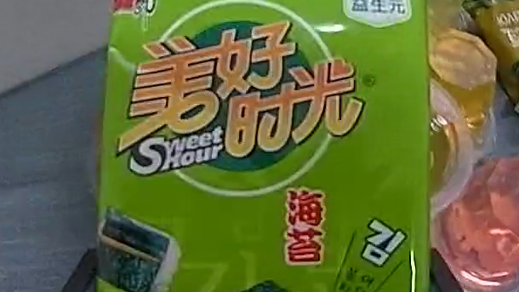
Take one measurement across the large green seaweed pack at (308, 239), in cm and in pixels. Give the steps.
Physical size ≈ 6.7 cm
Opposite edges: (99, 234), (428, 242)
Apparent size = √((428 − 99)² + (242 − 234)²) = 329 px
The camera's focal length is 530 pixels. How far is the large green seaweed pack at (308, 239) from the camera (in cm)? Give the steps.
Distance = focal length × physical size ÷ apparent size = 530 × 6.7 ÷ 329 = 10.8 cm
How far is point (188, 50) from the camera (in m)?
0.11
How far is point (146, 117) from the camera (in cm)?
10.4
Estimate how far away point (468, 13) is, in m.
0.20
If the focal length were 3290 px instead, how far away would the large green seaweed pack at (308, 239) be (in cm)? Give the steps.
Distance = focal length × physical size ÷ apparent size = 3290 × 6.7 ÷ 329 = 67.0 cm
